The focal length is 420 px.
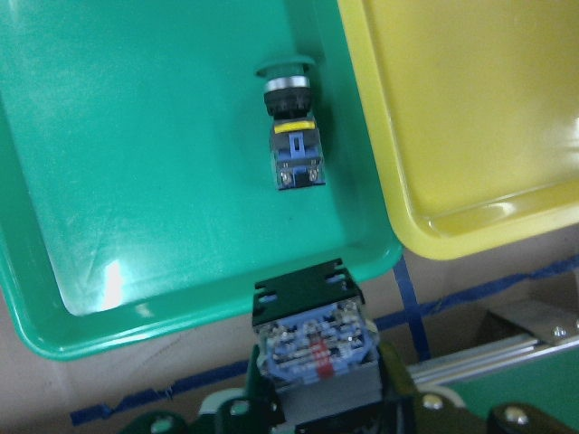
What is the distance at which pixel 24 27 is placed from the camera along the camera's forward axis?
10.39 inches

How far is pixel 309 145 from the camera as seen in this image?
248mm

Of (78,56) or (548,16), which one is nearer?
(78,56)

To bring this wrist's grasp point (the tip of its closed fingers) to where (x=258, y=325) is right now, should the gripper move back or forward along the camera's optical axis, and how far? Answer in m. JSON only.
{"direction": "back", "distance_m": 0.025}

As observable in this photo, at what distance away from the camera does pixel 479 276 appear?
30.3cm

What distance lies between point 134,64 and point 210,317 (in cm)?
16.9

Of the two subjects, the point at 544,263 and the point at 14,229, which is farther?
the point at 544,263

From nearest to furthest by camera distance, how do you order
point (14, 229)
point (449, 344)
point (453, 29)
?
point (14, 229)
point (453, 29)
point (449, 344)

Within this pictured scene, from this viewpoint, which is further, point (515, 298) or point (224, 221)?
point (515, 298)

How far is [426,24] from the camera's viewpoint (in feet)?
0.928

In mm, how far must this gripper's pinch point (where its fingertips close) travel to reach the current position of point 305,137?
135

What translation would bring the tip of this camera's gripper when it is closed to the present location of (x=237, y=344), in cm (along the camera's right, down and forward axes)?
(-4.9, 3.1, 13.3)

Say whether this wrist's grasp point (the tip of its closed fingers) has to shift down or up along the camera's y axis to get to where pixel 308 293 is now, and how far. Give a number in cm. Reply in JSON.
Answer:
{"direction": "up", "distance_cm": 3.1}

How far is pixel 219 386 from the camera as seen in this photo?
0.295 m

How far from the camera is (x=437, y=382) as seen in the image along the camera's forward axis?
0.764 ft

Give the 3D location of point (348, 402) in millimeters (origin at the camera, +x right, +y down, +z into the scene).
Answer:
(16, 50, 114)

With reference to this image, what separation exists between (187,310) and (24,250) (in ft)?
0.355

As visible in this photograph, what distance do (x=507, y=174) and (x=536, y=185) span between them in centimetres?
2.3

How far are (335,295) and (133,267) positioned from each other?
0.186m

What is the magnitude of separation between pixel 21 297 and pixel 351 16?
262mm

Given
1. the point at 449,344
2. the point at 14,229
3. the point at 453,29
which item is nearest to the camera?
the point at 14,229

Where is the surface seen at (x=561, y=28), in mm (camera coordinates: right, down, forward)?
(188, -131, 290)

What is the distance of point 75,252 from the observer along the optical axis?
0.278 m

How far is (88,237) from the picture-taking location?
0.277m

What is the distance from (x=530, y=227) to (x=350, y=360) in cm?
20.5

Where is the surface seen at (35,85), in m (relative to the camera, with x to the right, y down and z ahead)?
(-0.163, -0.084, 0.267)

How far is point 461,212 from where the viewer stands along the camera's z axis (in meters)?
0.292
